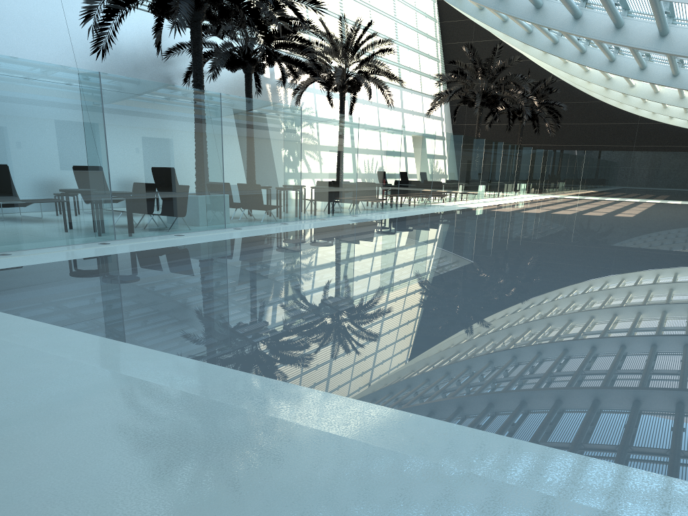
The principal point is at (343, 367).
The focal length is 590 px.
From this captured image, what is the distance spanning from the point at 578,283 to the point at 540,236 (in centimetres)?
599

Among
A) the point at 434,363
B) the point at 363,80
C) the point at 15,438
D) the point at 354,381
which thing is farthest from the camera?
the point at 363,80

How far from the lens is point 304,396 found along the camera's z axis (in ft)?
12.1

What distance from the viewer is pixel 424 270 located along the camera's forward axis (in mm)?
8440

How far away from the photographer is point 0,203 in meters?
8.39

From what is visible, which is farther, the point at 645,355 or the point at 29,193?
the point at 29,193

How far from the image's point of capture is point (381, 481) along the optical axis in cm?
265

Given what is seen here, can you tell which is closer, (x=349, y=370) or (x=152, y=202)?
(x=349, y=370)

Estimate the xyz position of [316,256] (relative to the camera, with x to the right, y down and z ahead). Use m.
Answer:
(-0.44, -1.76, 9.37)

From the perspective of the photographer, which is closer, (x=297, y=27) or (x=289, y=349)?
(x=289, y=349)

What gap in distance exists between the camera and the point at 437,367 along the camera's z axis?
4.32 meters

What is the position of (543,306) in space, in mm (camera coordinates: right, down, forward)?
(2193, -669, 6427)

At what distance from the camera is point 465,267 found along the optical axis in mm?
8785

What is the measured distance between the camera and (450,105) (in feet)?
129

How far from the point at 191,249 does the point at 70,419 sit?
7014 mm

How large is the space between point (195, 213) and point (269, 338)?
7.69m

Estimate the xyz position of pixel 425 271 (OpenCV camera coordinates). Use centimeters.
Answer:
(117, -137, 839)

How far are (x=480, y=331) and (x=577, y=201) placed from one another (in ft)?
92.9

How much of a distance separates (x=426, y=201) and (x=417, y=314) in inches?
657

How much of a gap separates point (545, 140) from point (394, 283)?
34.7 m

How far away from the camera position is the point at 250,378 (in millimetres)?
3972

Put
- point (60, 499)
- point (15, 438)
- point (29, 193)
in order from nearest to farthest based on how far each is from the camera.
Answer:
point (60, 499)
point (15, 438)
point (29, 193)

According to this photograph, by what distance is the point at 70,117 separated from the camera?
9051 mm
